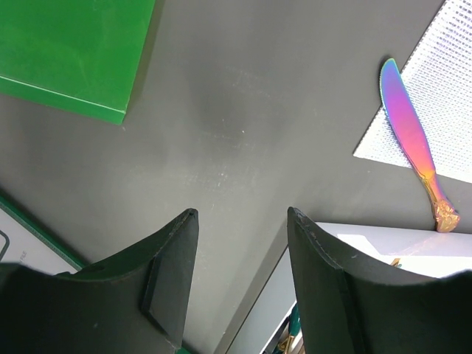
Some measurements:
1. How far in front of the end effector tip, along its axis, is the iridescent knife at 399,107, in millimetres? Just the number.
76
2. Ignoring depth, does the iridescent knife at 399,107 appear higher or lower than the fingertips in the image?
higher
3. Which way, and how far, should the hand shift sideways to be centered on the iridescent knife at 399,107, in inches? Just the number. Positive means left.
-4.1
